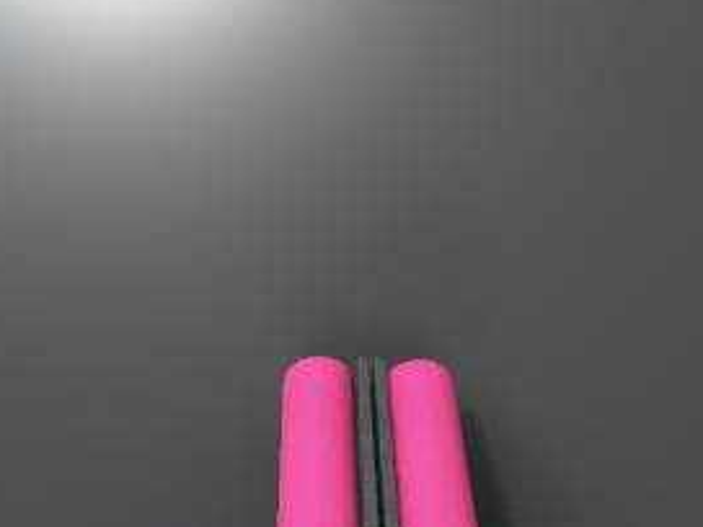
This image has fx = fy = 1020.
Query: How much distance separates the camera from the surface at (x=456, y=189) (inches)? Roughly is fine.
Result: Roughly 6 inches from the viewpoint.
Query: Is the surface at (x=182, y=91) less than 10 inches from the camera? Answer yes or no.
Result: yes
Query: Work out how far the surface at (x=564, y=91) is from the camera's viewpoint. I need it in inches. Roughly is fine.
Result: About 6 inches.
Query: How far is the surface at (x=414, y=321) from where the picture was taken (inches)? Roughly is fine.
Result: About 6 inches.
